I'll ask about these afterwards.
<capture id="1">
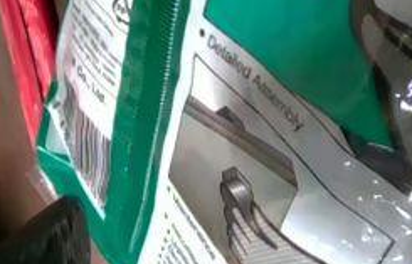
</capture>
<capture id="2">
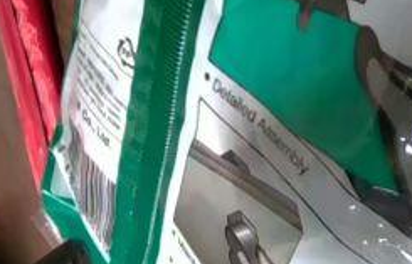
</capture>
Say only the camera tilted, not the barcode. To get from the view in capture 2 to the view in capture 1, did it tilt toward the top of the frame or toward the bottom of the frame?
toward the bottom of the frame
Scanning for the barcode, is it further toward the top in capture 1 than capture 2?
yes
